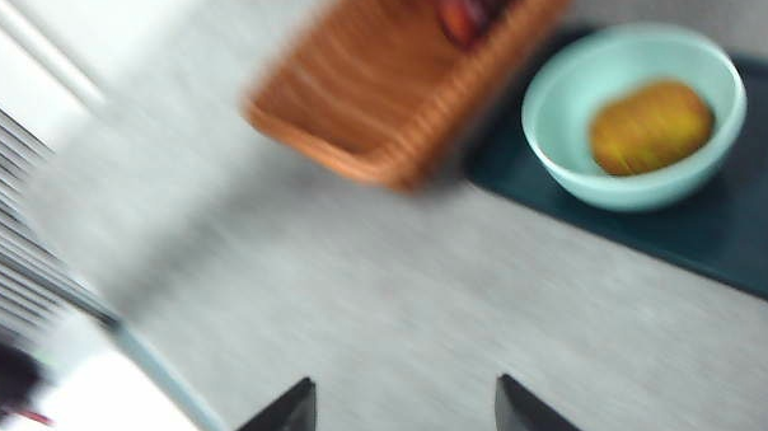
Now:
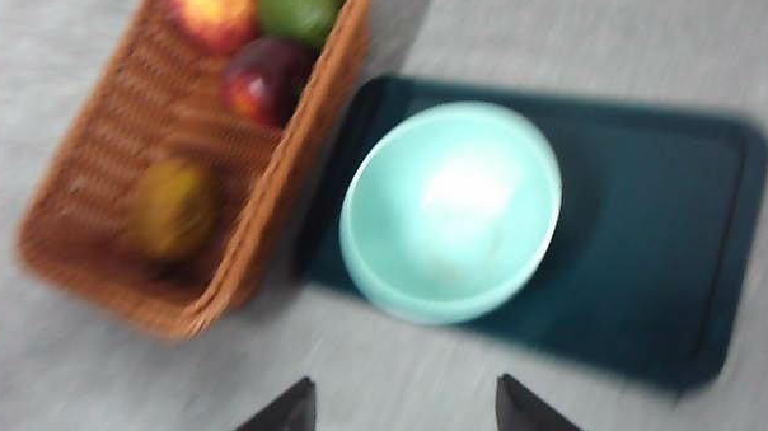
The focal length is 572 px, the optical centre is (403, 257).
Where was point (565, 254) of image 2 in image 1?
[733, 183]
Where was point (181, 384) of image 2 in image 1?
[342, 246]
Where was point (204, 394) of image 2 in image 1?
[360, 256]
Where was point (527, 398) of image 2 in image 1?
on the gripper
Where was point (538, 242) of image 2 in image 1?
[715, 143]
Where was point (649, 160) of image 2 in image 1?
out of view
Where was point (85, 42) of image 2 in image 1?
out of view
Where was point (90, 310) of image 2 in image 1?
[280, 182]
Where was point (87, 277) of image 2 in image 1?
[296, 134]
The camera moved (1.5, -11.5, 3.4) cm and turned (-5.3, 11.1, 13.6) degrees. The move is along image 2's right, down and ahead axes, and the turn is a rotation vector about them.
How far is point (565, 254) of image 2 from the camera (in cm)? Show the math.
In image 1: (733, 183)
Lens distortion: small
Corrected for the turn = (733, 183) rotated by (5.3, -11.1, -13.6) degrees = (575, 78)
Parallax in y = 78 - 254 = -176 px
Pixels from centre = 78 - 257 = -179 px
Depth = (focal length · move down - pixels from centre · move ahead) / parallax = (572 · (-11.5) - (-179) · 3.4) / (-176) = (-6578 - (-608.6)) / (-176) = -5969.4 / (-176) = 33.9 cm
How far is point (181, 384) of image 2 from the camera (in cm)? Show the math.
In image 1: (342, 246)
Lens distortion: small
Corrected for the turn = (342, 246) rotated by (5.3, -11.1, -13.6) degrees = (219, 221)
Parallax in y = 221 - 384 = -163 px
Pixels from centre = 221 - 257 = -36 px
Depth = (focal length · move down - pixels from centre · move ahead) / parallax = (572 · (-11.5) - (-36) · 3.4) / (-163) = (-6578 - (-122.4)) / (-163) = -6455.6 / (-163) = 39.6 cm
